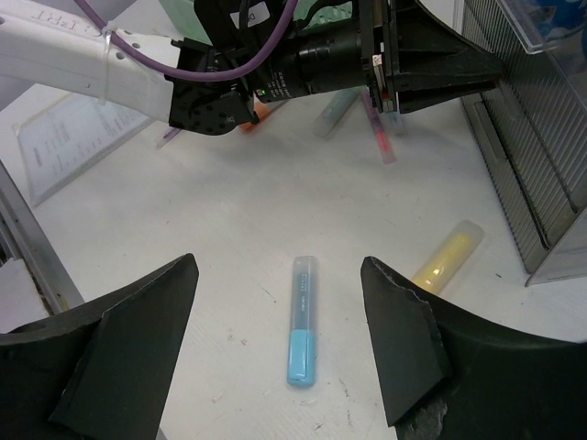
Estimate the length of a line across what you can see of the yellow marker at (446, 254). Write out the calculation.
Actual span ~ 2.6 cm
Endpoints: (438, 248), (461, 266)
Apparent span = sqrt((461 - 438)**2 + (266 - 248)**2) = 29 px
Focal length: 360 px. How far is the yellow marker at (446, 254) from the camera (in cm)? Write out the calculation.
Distance = focal length * actual span / apparent span = 360 * 2.6 / 29 = 32.3 cm
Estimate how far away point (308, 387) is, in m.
0.306
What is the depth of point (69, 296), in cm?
44.1
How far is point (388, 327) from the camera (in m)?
0.110
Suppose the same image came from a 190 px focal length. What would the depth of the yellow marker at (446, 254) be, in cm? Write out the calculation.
Distance = focal length * actual span / apparent span = 190 * 2.6 / 29 = 17.0 cm
